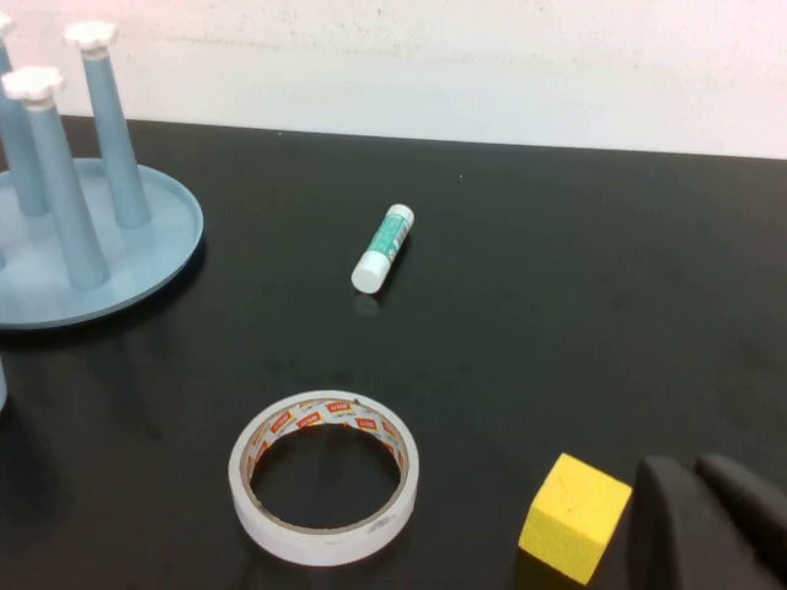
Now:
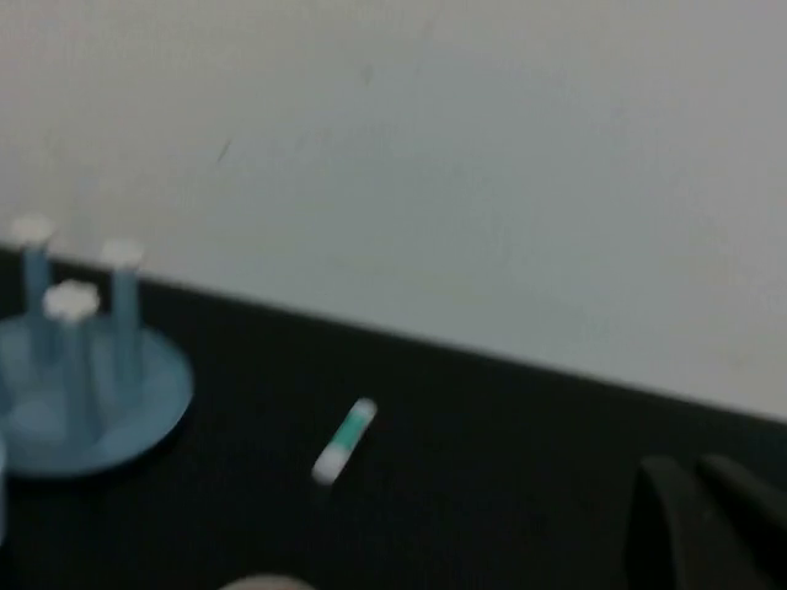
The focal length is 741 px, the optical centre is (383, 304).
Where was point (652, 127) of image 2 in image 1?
out of view
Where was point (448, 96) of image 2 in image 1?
out of view
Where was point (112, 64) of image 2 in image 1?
out of view
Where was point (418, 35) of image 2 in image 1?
out of view
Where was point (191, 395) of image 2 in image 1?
[202, 230]
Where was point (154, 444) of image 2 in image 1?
[168, 279]
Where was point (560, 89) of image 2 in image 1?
out of view
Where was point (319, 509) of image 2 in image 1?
[366, 316]
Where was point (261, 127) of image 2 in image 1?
out of view
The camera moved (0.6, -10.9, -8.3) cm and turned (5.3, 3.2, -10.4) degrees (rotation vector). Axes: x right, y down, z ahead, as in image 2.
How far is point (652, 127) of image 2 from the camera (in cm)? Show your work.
Same point in image 1: out of view, so can't triangulate
Depth ≈ 65.8 cm
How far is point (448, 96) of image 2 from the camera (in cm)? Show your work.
Same point in image 1: out of view, so can't triangulate
Depth ≈ 66.7 cm
